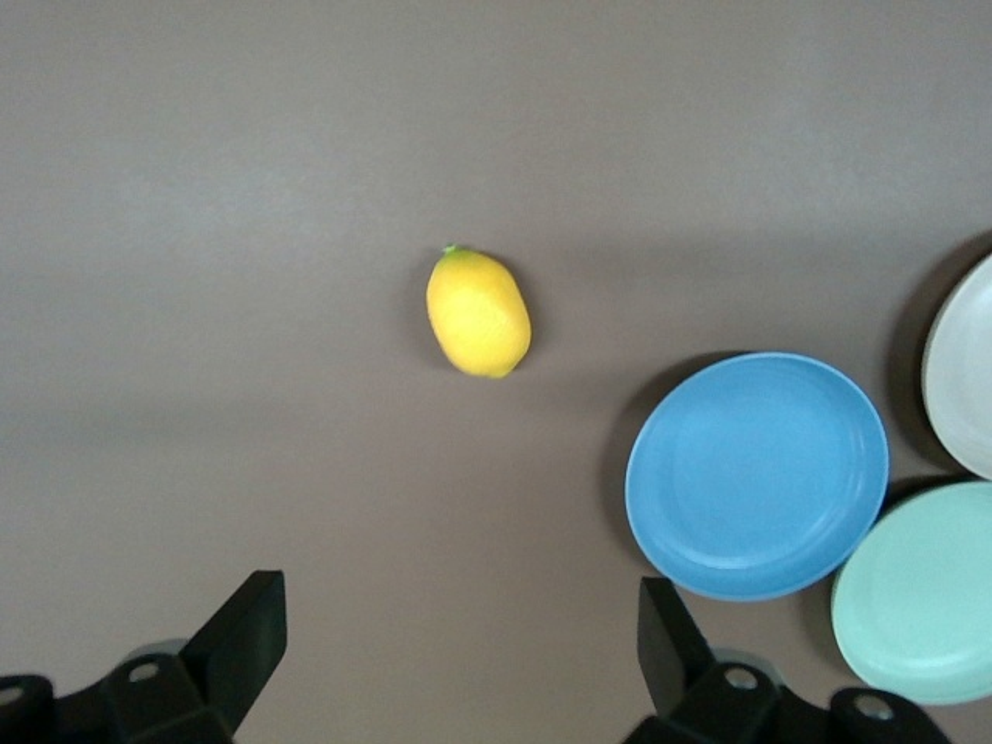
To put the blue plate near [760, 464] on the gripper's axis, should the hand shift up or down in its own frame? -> Down.
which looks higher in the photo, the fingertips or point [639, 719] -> The fingertips.
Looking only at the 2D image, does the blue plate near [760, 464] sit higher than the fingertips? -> Yes.
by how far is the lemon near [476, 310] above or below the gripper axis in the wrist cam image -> 8.6cm up.
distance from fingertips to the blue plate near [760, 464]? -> 36.4cm.
